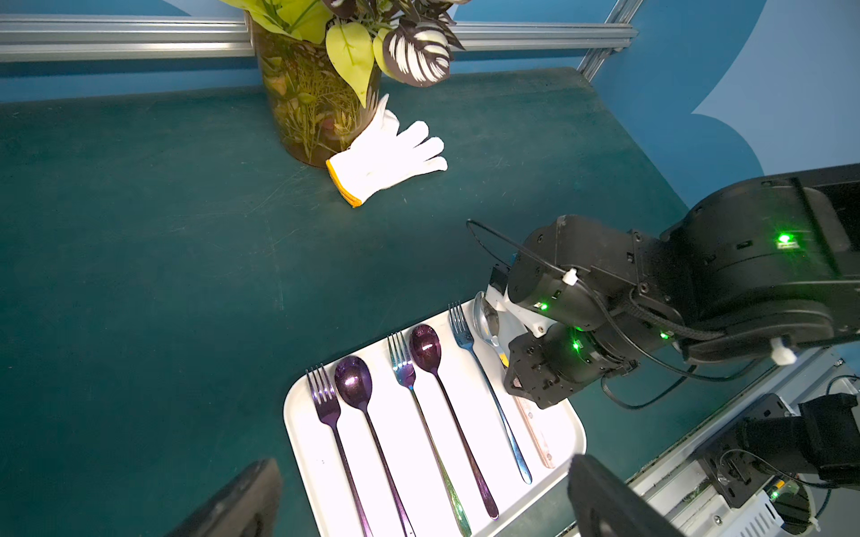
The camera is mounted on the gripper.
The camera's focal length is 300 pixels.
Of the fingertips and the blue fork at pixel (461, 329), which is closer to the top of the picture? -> The blue fork at pixel (461, 329).
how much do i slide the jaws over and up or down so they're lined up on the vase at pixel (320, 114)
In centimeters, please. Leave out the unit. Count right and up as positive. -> -13, 10
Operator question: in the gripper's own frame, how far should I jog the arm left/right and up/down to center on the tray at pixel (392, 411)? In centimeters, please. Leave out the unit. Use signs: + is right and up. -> -4, -18
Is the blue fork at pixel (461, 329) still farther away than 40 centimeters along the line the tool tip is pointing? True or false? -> False.
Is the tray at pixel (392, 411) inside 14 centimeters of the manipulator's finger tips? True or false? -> False.
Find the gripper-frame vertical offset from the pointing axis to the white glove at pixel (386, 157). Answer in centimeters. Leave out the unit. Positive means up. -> 5
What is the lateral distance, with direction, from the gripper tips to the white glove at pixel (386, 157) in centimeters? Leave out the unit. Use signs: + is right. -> -6
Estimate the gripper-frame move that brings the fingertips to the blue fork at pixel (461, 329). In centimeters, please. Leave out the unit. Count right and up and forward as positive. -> 5, -13, 26
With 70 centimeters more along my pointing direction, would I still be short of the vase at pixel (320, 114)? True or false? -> False.
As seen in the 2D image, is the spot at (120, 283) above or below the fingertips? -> Above.
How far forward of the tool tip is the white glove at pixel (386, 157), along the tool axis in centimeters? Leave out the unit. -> 42
